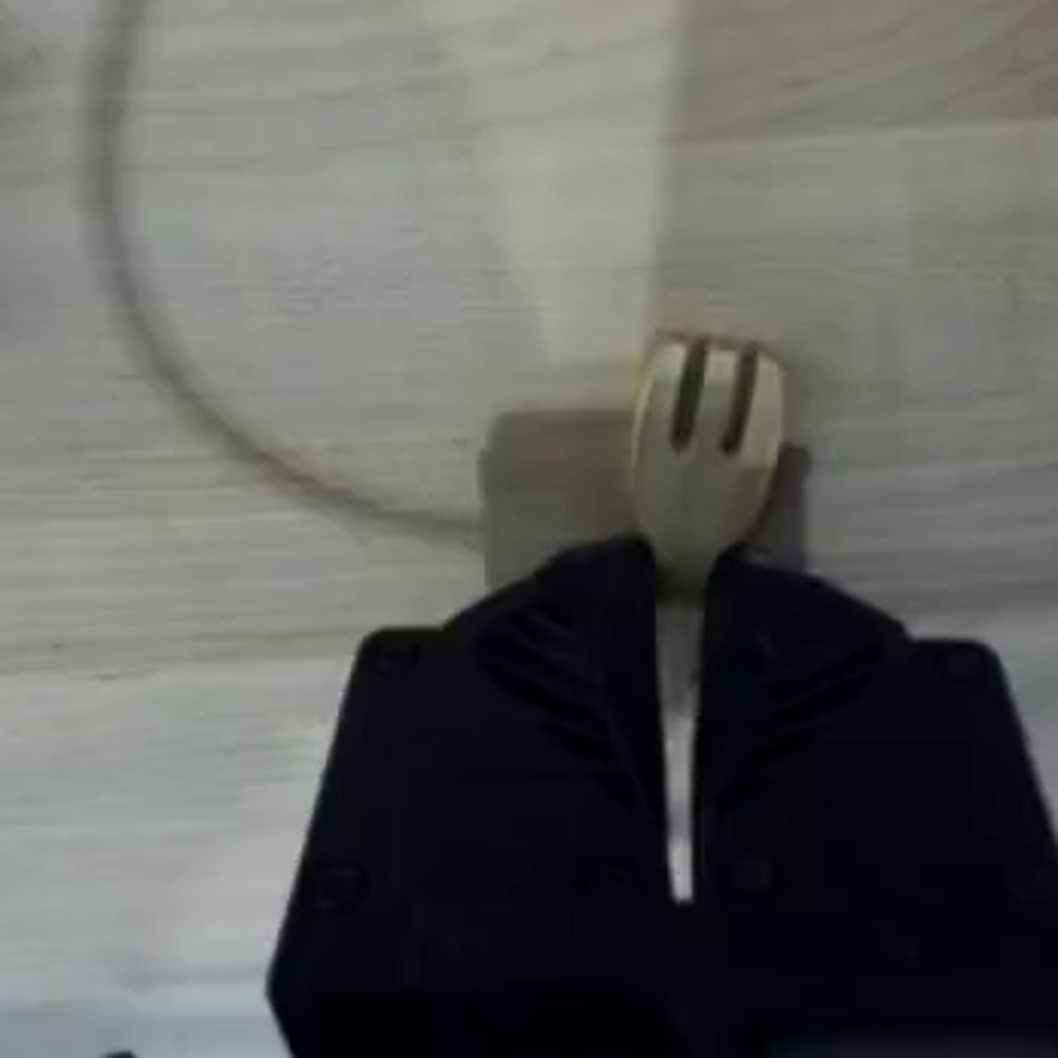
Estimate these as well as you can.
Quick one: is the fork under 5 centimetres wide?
yes
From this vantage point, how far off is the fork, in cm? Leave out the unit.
20.1
